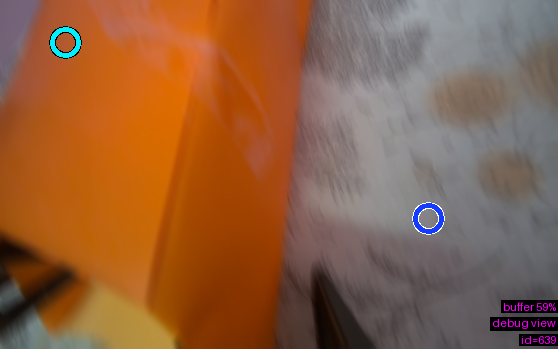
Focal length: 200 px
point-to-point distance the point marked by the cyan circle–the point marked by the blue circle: 160 mm.
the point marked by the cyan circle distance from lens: 69 mm.
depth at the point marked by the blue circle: 91 mm.
